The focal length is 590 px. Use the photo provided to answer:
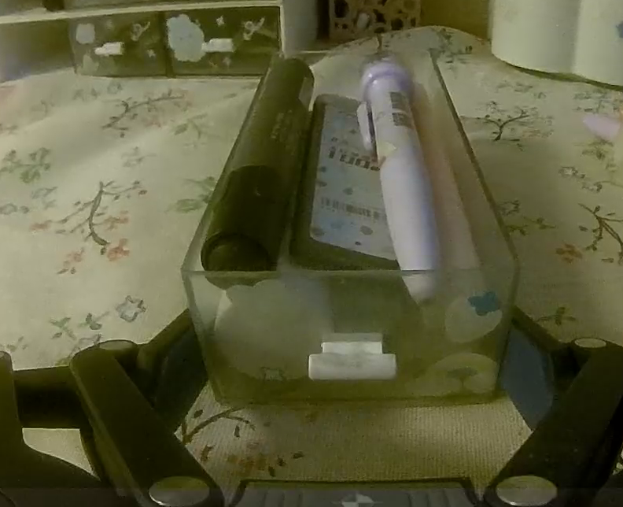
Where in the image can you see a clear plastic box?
(351, 352)

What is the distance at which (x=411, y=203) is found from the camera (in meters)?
0.136

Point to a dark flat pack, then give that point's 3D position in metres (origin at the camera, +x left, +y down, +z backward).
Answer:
(343, 194), at (-0.008, -0.015, -0.152)

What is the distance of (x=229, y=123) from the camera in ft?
0.918

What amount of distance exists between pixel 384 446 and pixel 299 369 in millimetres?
28

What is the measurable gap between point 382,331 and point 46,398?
0.069 metres

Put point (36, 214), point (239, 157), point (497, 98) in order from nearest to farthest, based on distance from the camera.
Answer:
1. point (239, 157)
2. point (36, 214)
3. point (497, 98)

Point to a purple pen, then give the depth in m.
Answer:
(406, 171), 0.145 m

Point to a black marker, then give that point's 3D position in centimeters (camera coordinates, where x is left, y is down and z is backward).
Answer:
(264, 171), at (1.2, -2.0, -14.5)

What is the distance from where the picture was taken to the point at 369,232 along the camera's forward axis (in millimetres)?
139

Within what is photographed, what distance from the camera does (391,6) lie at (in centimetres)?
38.9

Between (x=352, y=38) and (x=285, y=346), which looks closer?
(x=285, y=346)

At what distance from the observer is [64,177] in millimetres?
247

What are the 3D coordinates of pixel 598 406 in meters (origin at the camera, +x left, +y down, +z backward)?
(-0.041, 0.024, -0.077)

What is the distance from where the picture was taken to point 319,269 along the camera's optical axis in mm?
127

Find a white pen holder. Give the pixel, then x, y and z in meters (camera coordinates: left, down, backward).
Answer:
(591, 21), at (-0.163, -0.133, -0.296)

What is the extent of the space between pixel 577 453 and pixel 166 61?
33.1cm

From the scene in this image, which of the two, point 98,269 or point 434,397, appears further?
point 98,269

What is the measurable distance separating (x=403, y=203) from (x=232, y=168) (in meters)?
0.045

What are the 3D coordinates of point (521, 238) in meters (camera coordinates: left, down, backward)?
(-0.075, -0.004, -0.200)

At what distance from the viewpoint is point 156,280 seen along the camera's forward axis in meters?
0.186

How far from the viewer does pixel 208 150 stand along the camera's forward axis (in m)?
0.257
